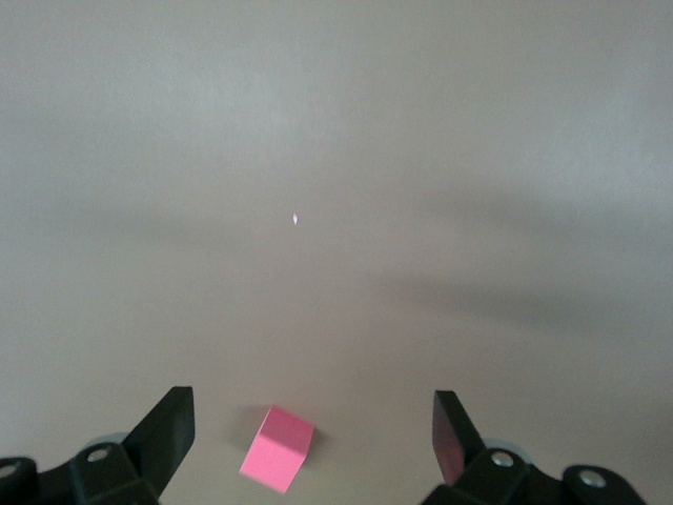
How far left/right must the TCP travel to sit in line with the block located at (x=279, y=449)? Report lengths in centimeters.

6.0 cm to the left

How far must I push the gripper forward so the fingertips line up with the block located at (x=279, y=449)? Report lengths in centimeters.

28.8 cm

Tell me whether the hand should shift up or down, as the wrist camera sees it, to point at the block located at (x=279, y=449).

Down

